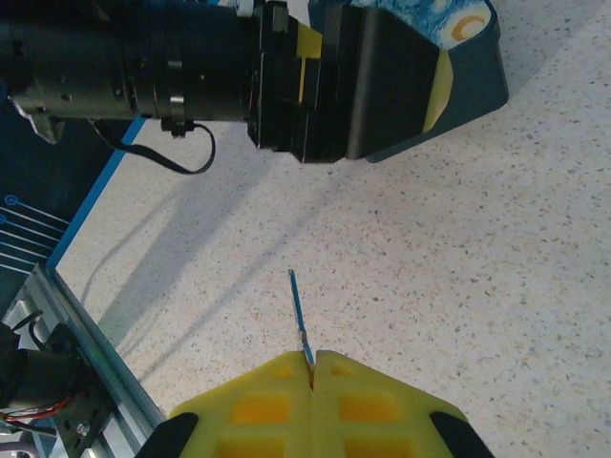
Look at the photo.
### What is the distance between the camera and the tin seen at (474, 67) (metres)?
0.250 m

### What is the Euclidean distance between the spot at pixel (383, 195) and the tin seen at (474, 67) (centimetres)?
11.5 cm

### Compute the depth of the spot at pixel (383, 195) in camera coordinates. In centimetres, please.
31.8 cm

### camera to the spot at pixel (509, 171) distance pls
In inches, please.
10.4 in

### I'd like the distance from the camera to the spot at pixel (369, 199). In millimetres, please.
323 mm

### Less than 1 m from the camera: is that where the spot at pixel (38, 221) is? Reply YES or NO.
YES

